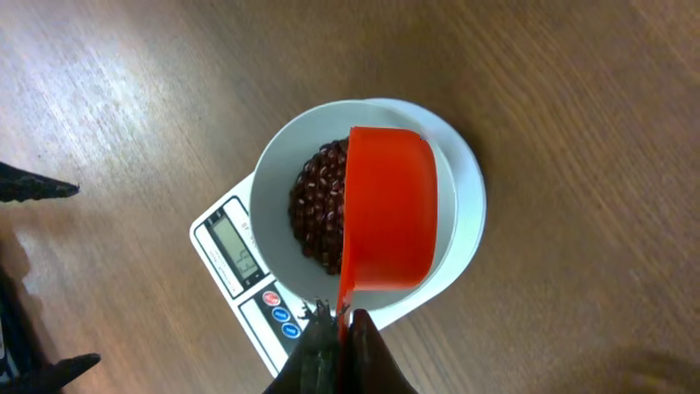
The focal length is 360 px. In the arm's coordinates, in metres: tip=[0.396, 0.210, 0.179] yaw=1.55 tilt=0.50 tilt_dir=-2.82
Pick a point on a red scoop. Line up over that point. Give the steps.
Red scoop: pixel (388, 208)
Spot straight below the gripper: (391, 250)
Offset right in the image ≈ 0.011 m
Offset up in the image ≈ 0.032 m
Image right, in the arm's axes = (cos(yaw), sin(yaw)) = (cos(1.55), sin(1.55)) = (0.021, 1.000)
Image up, in the arm's axes = (-sin(yaw), cos(yaw)) = (-1.000, 0.021)
Move = offset right × image right + offset up × image up = 0.011 × (0.021, 1.000) + 0.032 × (-1.000, 0.021) = (-0.032, 0.012) m
Goal = tip + move = (0.396, 0.210) + (-0.032, 0.012) = (0.364, 0.222) m
Length of the move = √((-0.032)² + 0.012²) = 0.034 m
Lined up before moving (within 0.02 m)? 0.034 ≥ 0.02, so no
